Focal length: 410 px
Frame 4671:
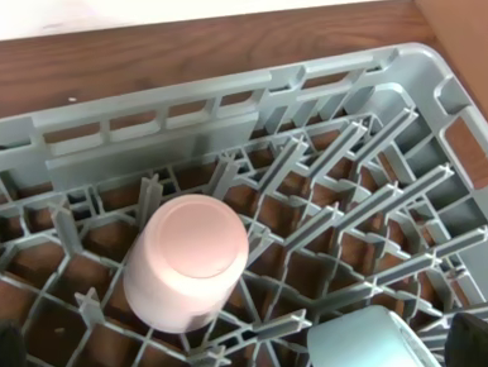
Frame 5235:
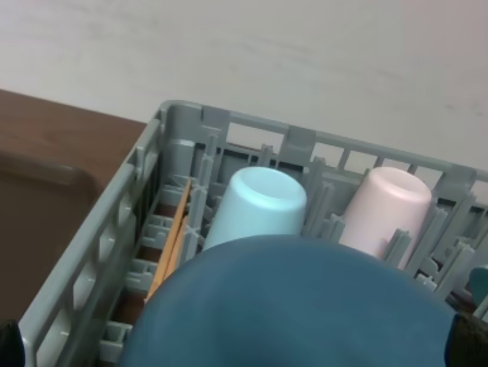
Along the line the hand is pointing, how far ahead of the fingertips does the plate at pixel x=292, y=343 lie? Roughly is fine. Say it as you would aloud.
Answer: two inches
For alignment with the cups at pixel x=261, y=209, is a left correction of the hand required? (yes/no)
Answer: no
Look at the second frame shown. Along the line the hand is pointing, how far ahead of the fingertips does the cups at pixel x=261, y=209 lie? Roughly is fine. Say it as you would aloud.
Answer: seven inches
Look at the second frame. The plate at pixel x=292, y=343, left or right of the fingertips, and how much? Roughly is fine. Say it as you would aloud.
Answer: right: one inch
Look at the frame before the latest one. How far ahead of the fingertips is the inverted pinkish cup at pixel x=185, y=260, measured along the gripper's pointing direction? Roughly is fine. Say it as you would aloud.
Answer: four inches
